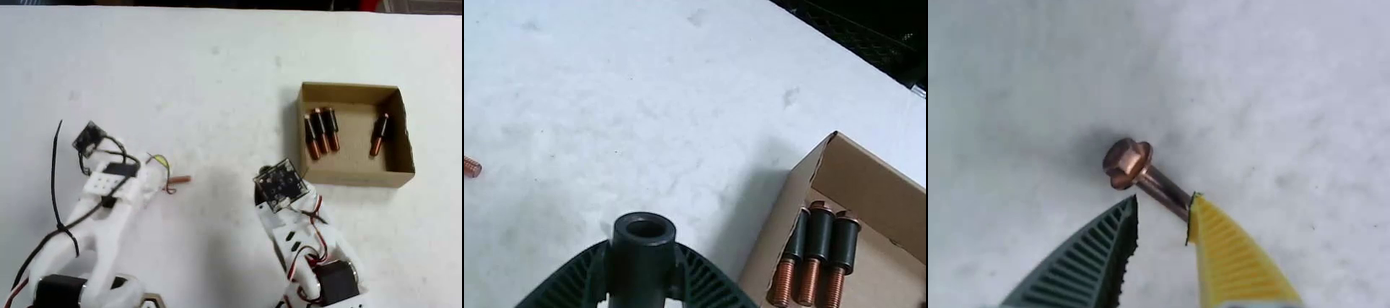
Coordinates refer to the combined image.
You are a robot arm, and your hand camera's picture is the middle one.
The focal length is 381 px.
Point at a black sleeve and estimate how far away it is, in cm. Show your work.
Pixel: (642, 272)
Edges: (608, 273), (675, 273)
Size in pixels = 675 - 608 = 67 px
Actual size: about 2.2 cm
Depth = focal length * actual size / size in pixels = 381 * 2.2 / 67 = 12.5 cm
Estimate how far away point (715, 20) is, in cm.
36.1
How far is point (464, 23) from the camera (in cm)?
27.1
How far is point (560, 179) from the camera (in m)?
0.231
